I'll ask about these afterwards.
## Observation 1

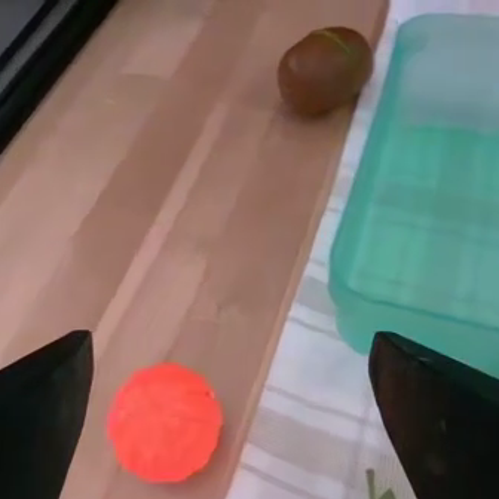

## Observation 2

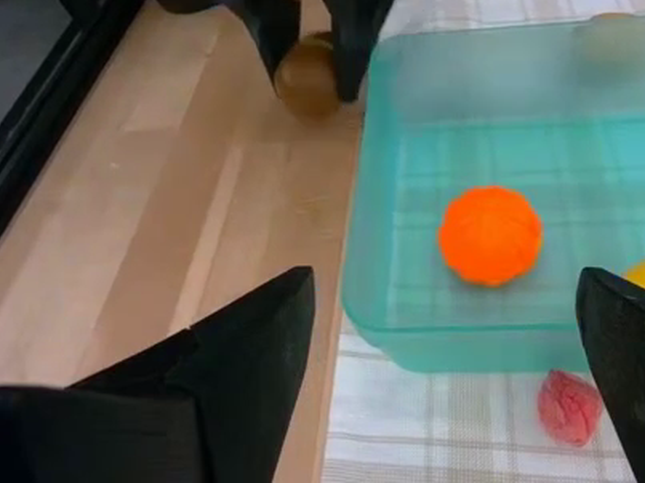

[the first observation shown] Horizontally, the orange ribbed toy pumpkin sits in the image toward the left.
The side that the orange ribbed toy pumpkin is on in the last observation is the right.
